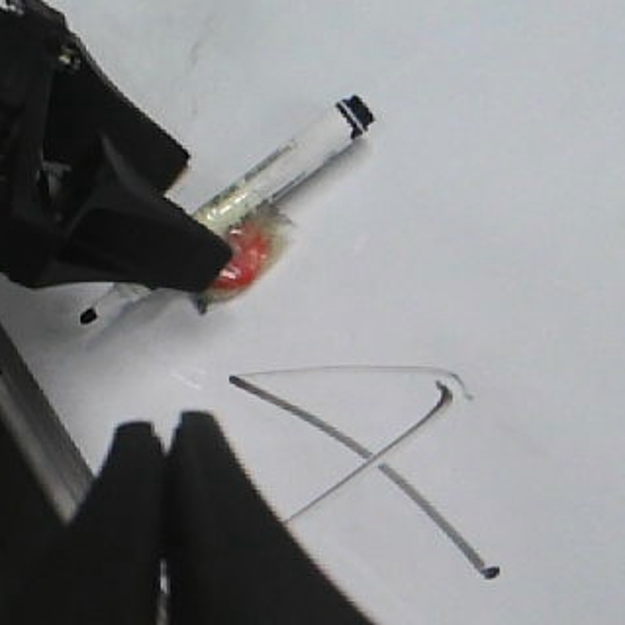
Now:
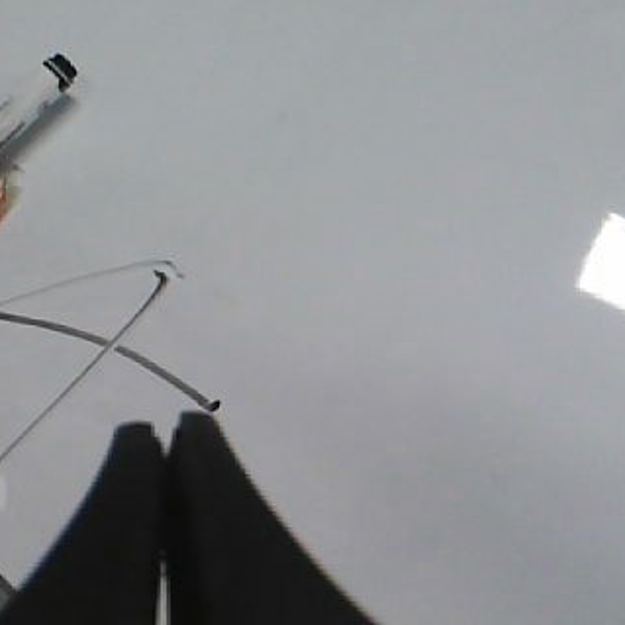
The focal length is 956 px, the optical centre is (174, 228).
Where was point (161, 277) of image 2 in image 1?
[444, 392]
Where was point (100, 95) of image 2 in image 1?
[397, 143]
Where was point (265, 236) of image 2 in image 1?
[584, 374]
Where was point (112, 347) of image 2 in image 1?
[375, 463]
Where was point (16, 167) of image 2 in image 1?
[289, 219]
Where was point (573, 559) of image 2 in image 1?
out of view
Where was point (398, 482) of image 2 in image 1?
out of view
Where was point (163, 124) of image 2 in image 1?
[469, 198]
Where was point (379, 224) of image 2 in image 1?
out of view
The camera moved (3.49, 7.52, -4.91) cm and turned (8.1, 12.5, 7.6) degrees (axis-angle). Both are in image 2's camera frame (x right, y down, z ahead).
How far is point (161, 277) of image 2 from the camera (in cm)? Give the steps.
Same point in image 1: (444, 392)
Lens distortion: small
With the camera's turn undone = (444, 392) rotated by (-8.1, -12.5, -7.6) degrees = (262, 502)
Disparity in y = 502 − 277 = 225 px
Pixels from centre = 502 − 228 = 274 px
Depth = (focal length × move down − pixels from centre × move ahead) ÷ disparity = (956 × 7.52 − 274 × (-4.91)) ÷ 225 = (7189.12 − (-1345.34)) ÷ 225 = 8534.46 ÷ 225 = 37.9 cm
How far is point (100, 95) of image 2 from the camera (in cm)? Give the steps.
Same point in image 1: (397, 143)
Lens distortion: small
With the camera's turn undone = (397, 143) rotated by (-8.1, -12.5, -7.6) degrees = (180, 265)
Disparity in y = 265 − 95 = 170 px
Pixels from centre = 265 − 228 = 37 px
Depth = (focal length × move down − pixels from centre × move ahead) ÷ disparity = (956 × 7.52 − 37 × (-4.91)) ÷ 170 = (7189.12 − (-181.67)) ÷ 170 = 7370.79 ÷ 170 = 43.4 cm
